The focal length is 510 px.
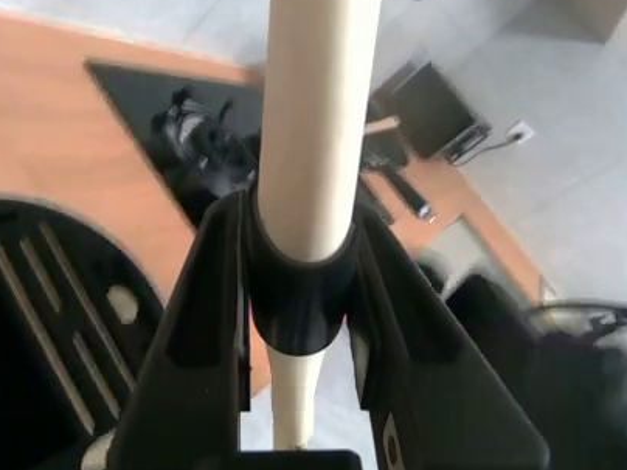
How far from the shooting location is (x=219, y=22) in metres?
0.913

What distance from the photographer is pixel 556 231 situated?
2.023 metres

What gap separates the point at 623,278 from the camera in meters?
1.964

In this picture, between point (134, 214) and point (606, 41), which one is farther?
point (606, 41)

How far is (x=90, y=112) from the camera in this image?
65.0 centimetres

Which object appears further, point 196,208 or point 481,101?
point 481,101

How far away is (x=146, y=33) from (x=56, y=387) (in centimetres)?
80.0

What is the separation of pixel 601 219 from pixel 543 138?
0.361 metres

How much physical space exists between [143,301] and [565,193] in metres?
2.029

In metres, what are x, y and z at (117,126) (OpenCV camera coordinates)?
(-0.274, -0.153, 0.679)

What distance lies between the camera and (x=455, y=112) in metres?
1.768

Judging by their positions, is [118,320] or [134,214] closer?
[118,320]

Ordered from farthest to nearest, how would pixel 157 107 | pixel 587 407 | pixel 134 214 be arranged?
pixel 157 107
pixel 134 214
pixel 587 407

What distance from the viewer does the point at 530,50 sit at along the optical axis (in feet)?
6.427

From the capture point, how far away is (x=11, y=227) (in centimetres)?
21.5

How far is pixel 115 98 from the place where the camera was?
2.336 ft

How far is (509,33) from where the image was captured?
6.473 ft

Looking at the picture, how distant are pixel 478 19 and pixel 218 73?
117.8 cm

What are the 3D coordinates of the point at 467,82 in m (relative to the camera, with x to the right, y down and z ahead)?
(0.600, -0.599, 2.052)

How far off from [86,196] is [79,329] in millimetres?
382

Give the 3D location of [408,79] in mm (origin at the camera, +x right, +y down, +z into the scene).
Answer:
(332, -549, 1823)

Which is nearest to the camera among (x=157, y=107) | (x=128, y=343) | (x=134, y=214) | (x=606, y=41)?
(x=128, y=343)

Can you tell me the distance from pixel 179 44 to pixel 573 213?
164.4 centimetres
